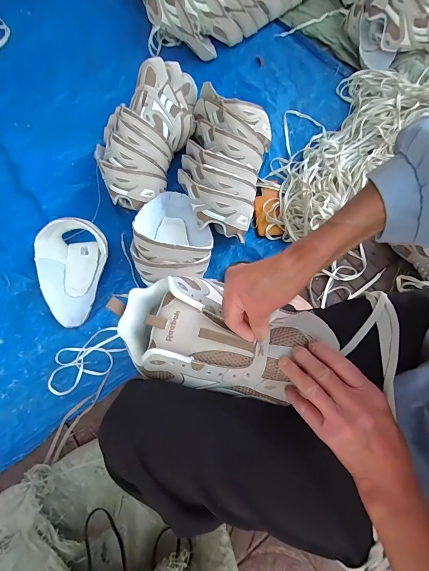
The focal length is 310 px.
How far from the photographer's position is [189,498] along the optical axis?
0.880ft

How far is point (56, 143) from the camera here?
2.871ft

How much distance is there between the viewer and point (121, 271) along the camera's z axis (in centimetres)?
76.9

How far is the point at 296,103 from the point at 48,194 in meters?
0.75

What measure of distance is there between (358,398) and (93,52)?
47.41 inches

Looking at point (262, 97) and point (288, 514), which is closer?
point (288, 514)

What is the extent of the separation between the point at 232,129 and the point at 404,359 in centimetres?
60.0

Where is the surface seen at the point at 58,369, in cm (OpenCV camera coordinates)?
(-34.4, 18.5, 67.4)

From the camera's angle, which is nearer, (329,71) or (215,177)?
(215,177)

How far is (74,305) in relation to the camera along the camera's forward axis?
0.72m

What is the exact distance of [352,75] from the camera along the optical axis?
904 millimetres

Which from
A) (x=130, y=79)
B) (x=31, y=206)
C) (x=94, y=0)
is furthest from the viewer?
(x=94, y=0)

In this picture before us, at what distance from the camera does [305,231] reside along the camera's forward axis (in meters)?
0.73

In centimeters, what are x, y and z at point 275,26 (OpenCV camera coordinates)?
(19.0, -81.2, 95.6)

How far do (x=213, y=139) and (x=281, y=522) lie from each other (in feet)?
2.31

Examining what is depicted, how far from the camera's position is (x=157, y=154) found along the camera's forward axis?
72.1 cm

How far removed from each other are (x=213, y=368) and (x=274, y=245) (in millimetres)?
511

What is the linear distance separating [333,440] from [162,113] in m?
0.75

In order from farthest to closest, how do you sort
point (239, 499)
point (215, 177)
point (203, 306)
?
point (215, 177)
point (203, 306)
point (239, 499)

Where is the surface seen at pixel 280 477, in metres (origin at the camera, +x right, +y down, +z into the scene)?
(0.060, 0.176, 0.280)

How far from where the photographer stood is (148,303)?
1.268 feet

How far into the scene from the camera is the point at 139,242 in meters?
0.64

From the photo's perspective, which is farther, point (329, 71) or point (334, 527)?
point (329, 71)
